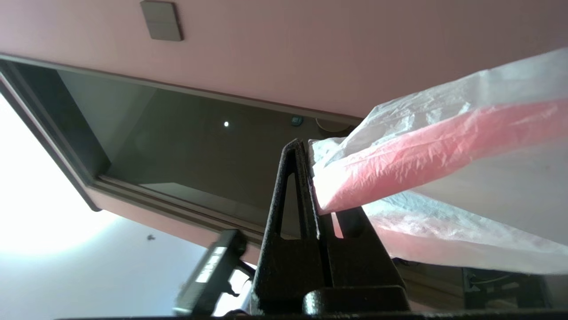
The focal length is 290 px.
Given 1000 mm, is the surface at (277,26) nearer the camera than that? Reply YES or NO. YES
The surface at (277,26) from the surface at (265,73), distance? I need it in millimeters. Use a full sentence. Between the surface at (277,26) and the surface at (265,73), the distance is 112 mm.
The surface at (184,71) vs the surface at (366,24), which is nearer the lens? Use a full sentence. The nearer to the camera, of the surface at (184,71) and the surface at (366,24), is the surface at (366,24).
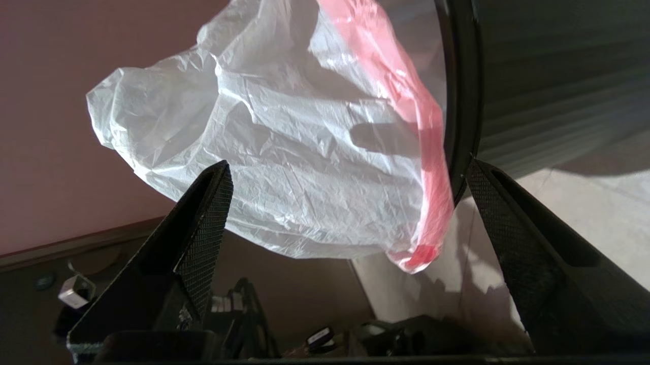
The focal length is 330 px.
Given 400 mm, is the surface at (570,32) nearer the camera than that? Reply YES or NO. YES
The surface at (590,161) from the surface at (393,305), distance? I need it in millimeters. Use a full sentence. Between the surface at (590,161) and the surface at (393,305), the distance is 803 mm.
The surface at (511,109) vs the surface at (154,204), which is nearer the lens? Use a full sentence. The nearer to the camera, of the surface at (511,109) and the surface at (154,204), is the surface at (511,109).
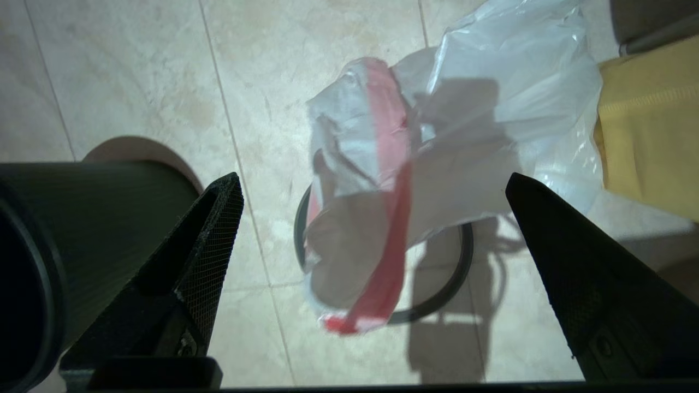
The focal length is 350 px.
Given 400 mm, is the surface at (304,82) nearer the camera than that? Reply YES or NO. NO
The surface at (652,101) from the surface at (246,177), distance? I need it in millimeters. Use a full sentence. Between the surface at (652,101) and the surface at (246,177), the distance is 494 mm.
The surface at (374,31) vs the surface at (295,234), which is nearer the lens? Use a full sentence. The nearer to the camera, of the surface at (374,31) and the surface at (295,234), is the surface at (374,31).
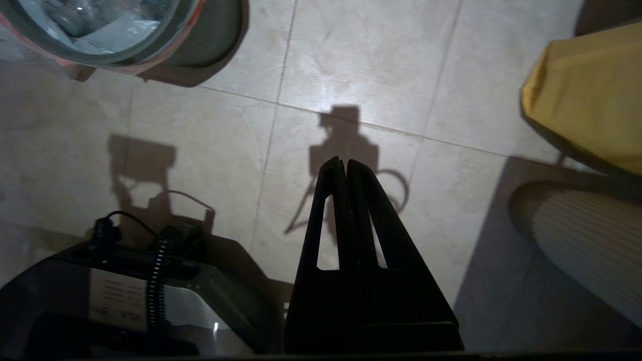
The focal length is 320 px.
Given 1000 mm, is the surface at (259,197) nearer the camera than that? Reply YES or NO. YES
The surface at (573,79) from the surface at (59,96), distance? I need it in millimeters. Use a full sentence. Between the surface at (573,79) and the surface at (59,96), the distance is 979 mm.
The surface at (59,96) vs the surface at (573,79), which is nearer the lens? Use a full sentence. The nearer to the camera, of the surface at (59,96) and the surface at (573,79), is the surface at (573,79).
